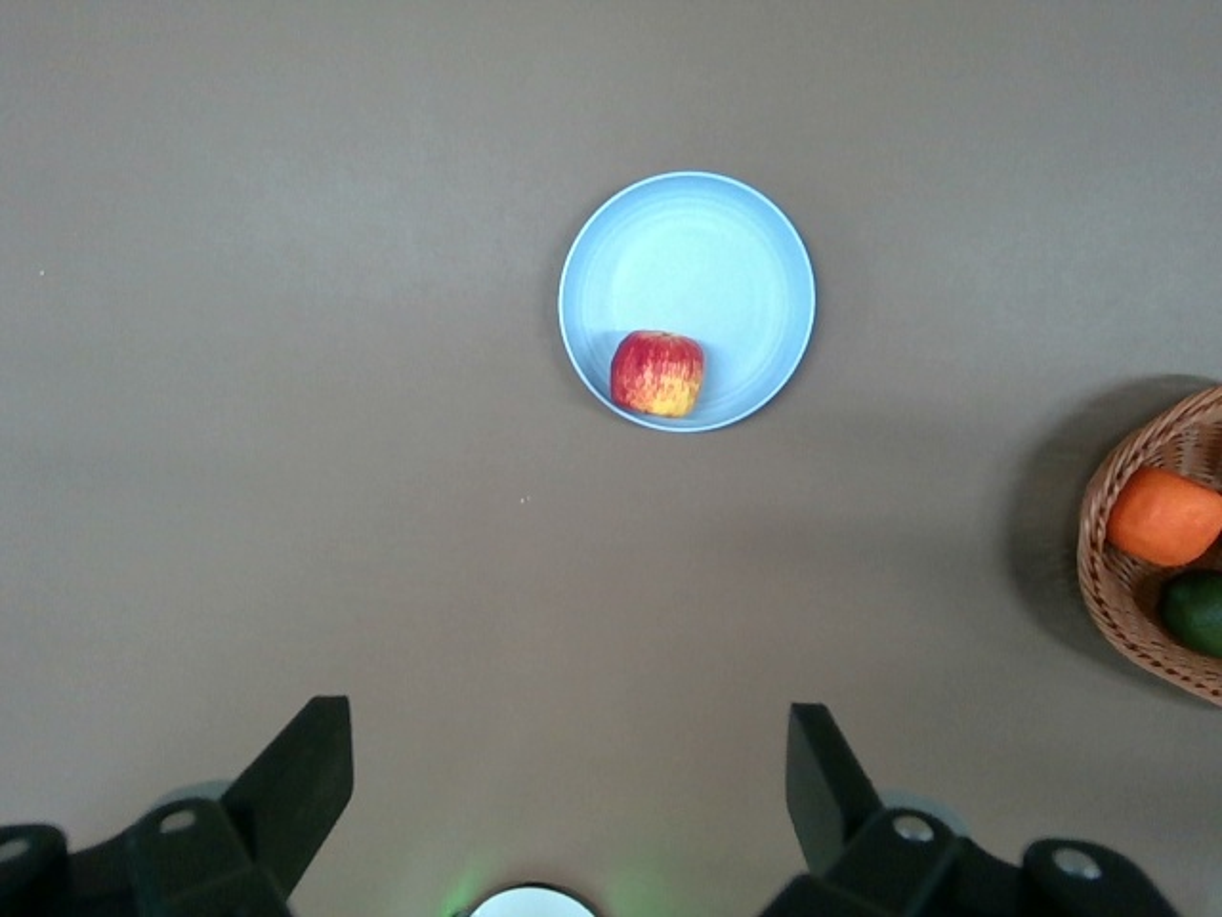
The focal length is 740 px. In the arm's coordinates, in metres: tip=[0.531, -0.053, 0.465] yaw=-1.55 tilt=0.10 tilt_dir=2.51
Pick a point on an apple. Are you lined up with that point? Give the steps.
Apple: pixel (655, 363)
Where the gripper would land: (637, 449)
Gap right in the image ≈ 0.017 m
Gap up in the image ≈ 0.073 m
Image right, in the arm's axes = (cos(yaw), sin(yaw)) = (cos(-1.55), sin(-1.55)) = (0.021, -1.000)
Image up, in the arm's axes = (-sin(yaw), cos(yaw)) = (1.000, 0.021)
Move = gap right × image right + gap up × image up = 0.017 × (0.021, -1.000) + 0.073 × (1.000, 0.021) = (0.073, -0.015) m
Target = tip + move = (0.531, -0.053) + (0.073, -0.015) = (0.604, -0.068) m
Distance to move = √(0.073² + (-0.015)²) = 0.075 m
Lined up (within 0.02 m)? 0.075 ≥ 0.02, so no
